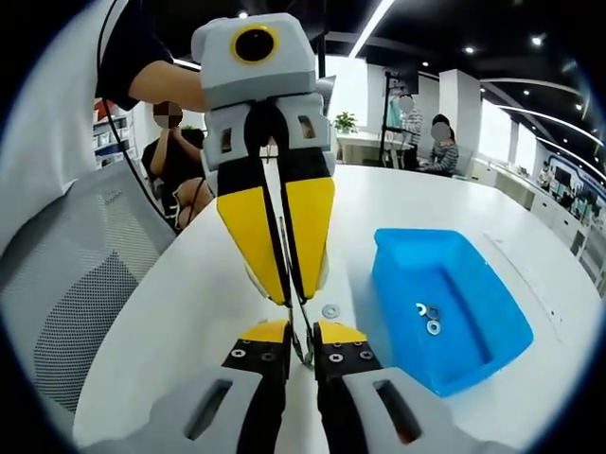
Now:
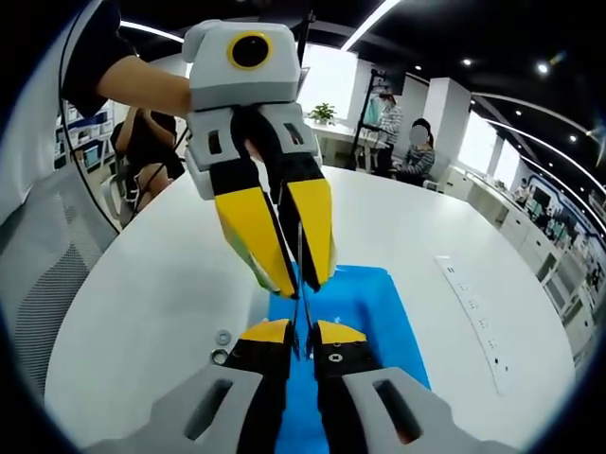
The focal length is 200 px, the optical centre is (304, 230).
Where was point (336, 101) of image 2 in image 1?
[354, 109]
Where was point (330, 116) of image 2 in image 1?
[352, 124]
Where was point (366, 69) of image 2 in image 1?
[380, 73]
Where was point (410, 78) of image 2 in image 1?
[423, 77]
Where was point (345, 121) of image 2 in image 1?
[365, 128]
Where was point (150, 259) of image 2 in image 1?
[225, 252]
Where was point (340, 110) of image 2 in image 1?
[360, 117]
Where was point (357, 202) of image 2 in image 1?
[407, 193]
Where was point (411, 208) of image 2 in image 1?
[452, 196]
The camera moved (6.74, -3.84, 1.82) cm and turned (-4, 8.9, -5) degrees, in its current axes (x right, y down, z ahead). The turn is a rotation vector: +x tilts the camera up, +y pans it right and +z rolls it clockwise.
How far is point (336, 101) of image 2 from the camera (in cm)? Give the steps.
In image 1: (354, 109)
Lens distortion: too large to triangulate
Depth ≈ 344.6 cm
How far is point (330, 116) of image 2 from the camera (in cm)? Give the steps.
In image 1: (352, 124)
Lens distortion: too large to triangulate
Depth ≈ 266.9 cm
